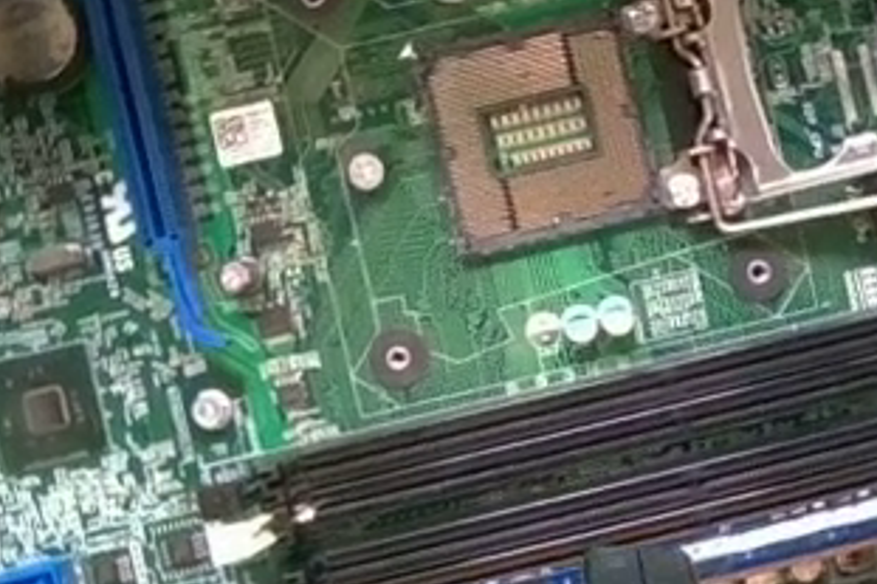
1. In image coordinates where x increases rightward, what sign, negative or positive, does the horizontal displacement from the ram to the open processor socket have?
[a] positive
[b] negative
b
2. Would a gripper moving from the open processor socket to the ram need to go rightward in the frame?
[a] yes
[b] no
a
